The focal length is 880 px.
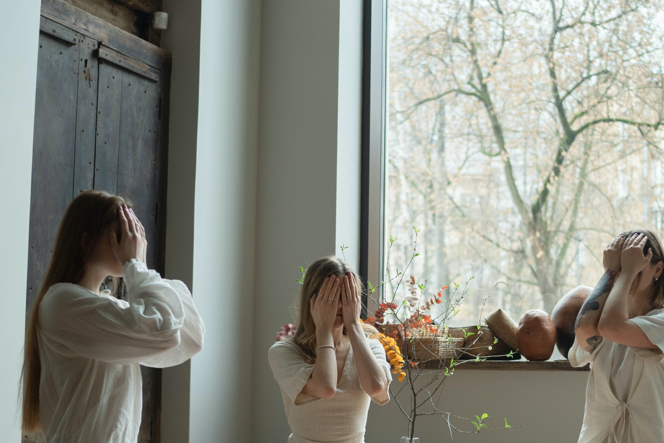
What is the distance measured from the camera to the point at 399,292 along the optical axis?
5.02m

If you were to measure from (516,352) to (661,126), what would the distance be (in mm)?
1443

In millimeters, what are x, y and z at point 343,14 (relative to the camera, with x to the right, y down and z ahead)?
(70, -1171, 5106)

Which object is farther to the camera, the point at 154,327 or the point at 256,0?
the point at 256,0

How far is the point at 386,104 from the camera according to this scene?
5359 mm

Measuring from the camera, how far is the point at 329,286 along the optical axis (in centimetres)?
308

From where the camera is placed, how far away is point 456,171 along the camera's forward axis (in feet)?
16.8

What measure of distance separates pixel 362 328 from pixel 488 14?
8.54 feet

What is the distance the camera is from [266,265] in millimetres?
5023

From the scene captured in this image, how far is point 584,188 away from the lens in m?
4.79

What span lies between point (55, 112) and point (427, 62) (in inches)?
87.3

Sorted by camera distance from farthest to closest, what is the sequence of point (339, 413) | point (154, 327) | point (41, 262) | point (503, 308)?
point (503, 308), point (41, 262), point (339, 413), point (154, 327)

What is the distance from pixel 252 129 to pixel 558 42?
1.80 meters

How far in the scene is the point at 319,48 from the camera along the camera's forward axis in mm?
5083

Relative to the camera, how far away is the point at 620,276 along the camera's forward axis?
3007 mm

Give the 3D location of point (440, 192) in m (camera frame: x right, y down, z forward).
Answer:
(0.63, -0.17, 5.14)

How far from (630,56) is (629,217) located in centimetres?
89

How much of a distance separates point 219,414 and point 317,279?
1829 mm

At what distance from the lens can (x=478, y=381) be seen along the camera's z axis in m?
4.44

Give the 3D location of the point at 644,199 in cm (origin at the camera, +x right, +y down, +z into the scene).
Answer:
(168, -12, 466)

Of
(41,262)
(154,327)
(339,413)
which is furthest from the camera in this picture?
(41,262)

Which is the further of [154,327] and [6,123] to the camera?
[6,123]

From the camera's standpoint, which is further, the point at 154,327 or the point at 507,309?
the point at 507,309
